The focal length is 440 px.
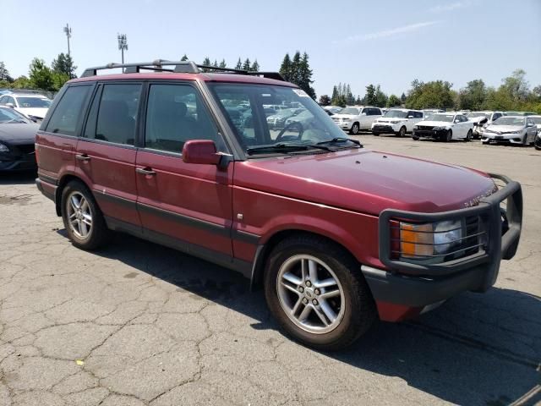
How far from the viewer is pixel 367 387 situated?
2672 mm

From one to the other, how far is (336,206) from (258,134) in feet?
3.92

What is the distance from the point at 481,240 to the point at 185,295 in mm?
2398

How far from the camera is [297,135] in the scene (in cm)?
386

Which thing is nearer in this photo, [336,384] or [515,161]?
[336,384]

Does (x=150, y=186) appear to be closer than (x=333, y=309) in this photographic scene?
No

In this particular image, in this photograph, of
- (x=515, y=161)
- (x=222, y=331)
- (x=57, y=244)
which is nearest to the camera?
(x=222, y=331)

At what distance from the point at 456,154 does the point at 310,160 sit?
15333 millimetres

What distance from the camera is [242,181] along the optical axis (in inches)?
127

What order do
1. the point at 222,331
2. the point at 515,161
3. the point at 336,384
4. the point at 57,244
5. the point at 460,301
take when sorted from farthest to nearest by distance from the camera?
1. the point at 515,161
2. the point at 57,244
3. the point at 460,301
4. the point at 222,331
5. the point at 336,384

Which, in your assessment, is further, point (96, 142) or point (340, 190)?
point (96, 142)

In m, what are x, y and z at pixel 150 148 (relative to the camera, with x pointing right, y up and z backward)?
(-1.07, 0.49, -3.96)

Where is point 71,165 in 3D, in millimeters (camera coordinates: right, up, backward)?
(-2151, 407, -4805)

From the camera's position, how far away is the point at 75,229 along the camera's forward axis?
5039 millimetres

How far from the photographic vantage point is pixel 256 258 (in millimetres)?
3221

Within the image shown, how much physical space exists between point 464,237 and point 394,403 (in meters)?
1.06

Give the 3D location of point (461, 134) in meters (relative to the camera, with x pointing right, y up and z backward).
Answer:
(10.81, 3.89, -25.09)

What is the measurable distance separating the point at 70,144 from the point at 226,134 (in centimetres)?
231

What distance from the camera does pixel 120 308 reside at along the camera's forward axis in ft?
11.8

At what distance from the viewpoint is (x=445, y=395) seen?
2.63 metres

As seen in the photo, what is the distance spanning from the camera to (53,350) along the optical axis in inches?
117

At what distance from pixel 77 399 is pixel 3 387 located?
1.54 feet

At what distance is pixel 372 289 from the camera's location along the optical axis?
2680 millimetres
